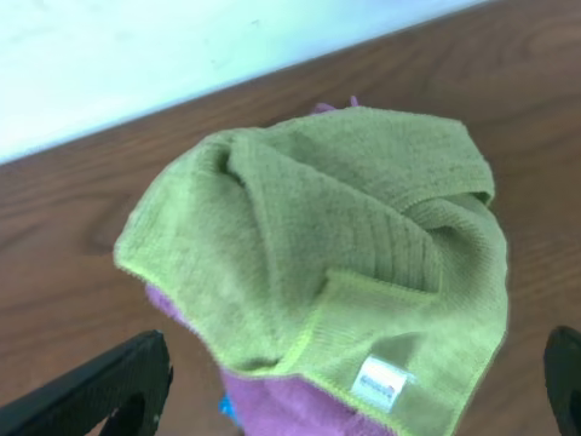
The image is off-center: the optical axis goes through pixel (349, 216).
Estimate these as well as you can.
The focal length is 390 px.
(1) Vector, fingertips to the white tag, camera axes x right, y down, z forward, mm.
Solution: (14, 38, 80)
